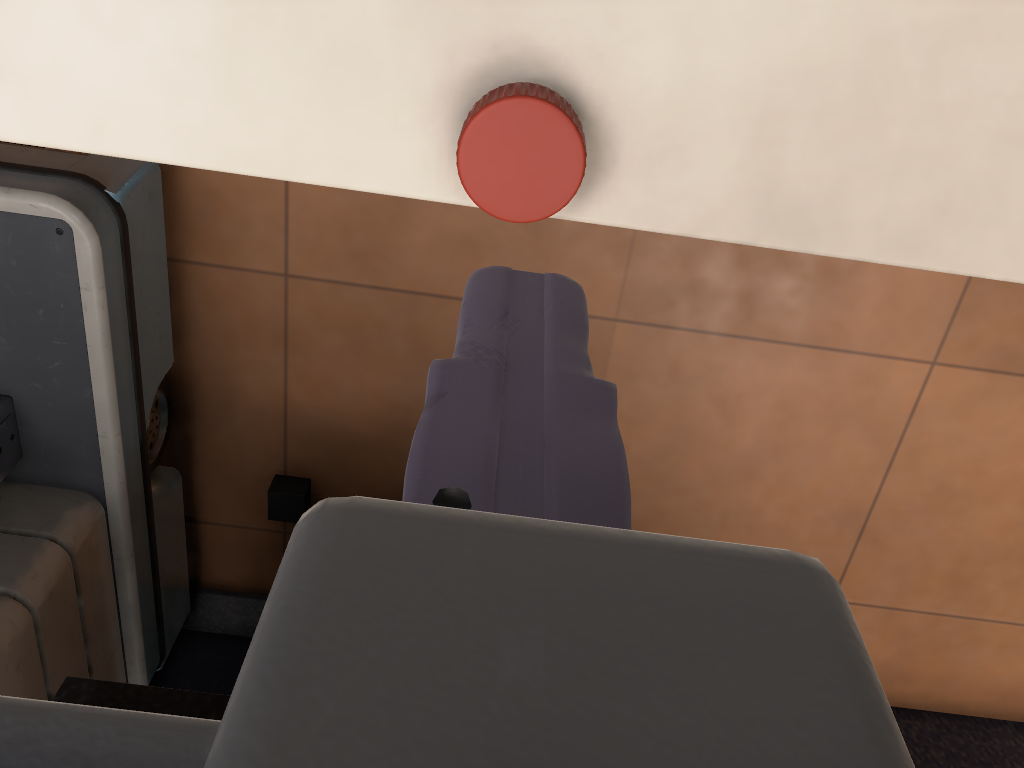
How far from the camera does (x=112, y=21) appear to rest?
0.766 feet

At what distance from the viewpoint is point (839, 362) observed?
1.110m

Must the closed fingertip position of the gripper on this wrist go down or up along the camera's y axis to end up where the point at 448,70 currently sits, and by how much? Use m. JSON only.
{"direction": "up", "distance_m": 0.069}

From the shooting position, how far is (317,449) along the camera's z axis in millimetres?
1204

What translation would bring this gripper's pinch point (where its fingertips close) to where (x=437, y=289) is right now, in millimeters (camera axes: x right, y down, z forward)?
(-92, -100, 911)

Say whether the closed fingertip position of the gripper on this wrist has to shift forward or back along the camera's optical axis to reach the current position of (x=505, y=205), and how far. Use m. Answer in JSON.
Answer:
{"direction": "forward", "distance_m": 0.070}

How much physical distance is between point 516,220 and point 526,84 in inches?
1.38

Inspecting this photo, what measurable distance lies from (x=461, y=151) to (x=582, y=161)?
0.103ft

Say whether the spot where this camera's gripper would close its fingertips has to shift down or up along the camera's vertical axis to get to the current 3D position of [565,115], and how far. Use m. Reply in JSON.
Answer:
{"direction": "up", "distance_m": 0.054}

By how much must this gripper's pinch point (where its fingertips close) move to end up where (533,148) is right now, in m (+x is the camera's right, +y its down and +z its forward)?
(0.004, -0.047, 0.062)

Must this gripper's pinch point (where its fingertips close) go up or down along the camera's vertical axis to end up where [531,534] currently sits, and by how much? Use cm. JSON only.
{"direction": "down", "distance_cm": 2.2}

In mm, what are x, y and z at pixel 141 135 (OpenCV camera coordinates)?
(-103, -69, 248)

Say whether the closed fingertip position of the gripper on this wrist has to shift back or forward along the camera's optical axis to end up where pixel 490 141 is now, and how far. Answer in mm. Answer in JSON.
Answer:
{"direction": "forward", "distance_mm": 62}

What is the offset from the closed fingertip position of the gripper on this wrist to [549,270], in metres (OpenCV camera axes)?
(0.042, -0.121, 0.894)

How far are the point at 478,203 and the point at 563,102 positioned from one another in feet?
0.112

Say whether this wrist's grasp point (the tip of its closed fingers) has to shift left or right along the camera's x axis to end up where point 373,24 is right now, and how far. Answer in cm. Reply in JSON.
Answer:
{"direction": "left", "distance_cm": 3.8}

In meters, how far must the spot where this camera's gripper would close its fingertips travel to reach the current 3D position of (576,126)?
0.080

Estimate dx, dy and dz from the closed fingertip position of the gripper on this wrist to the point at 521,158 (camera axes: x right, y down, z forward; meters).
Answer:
(0.001, -0.045, 0.064)

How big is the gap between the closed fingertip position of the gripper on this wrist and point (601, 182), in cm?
9.6

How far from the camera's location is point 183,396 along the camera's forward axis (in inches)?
46.03
